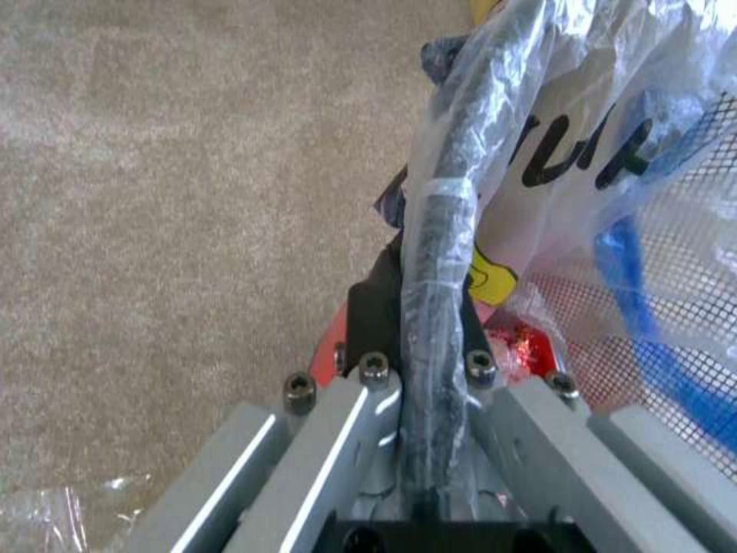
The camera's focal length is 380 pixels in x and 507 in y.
Prompt: Work out how far pixel (120, 154) is from the camera's viewpoint.
Response: 46.7 cm.

Prompt: Give me the range from the camera to pixel (176, 435).
Response: 38.1 cm.

Prompt: Which sits in front relative to the camera, pixel (234, 396) or pixel (383, 99)?
Response: Pixel (234, 396).

